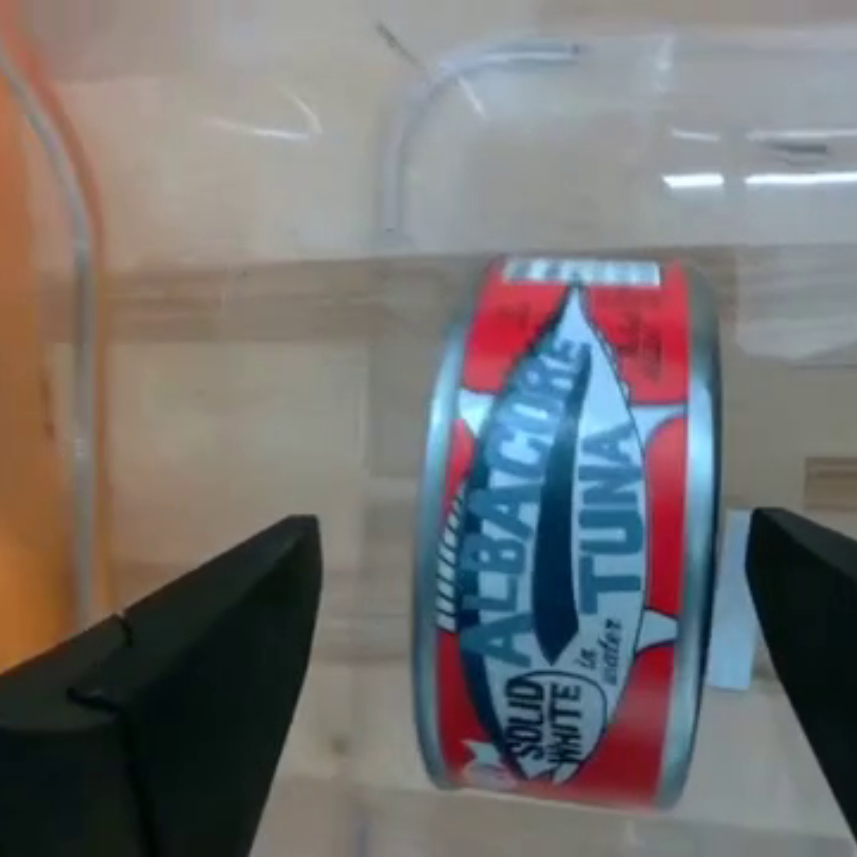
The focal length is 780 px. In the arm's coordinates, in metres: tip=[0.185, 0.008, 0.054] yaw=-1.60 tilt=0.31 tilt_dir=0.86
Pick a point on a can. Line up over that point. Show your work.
Can: at (565, 527)
Where the gripper would land: (555, 560)
Gap right in the image ≈ 0.004 m
Gap up in the image ≈ 0.010 m
Image right, in the arm's axes = (cos(yaw), sin(yaw)) = (cos(-1.60), sin(-1.60)) = (-0.029, -1.000)
Image up, in the arm's axes = (-sin(yaw), cos(yaw)) = (1.000, -0.029)
Move = gap right × image right + gap up × image up = 0.004 × (-0.029, -1.000) + 0.010 × (1.000, -0.029) = (0.010, -0.004) m
Goal = tip + move = (0.185, 0.008) + (0.010, -0.004) = (0.195, 0.004) m
Length of the move = √(0.010² + (-0.004)²) = 0.011 m
Lined up before the move (within 0.02 m)? 0.011 < 0.02, so yes
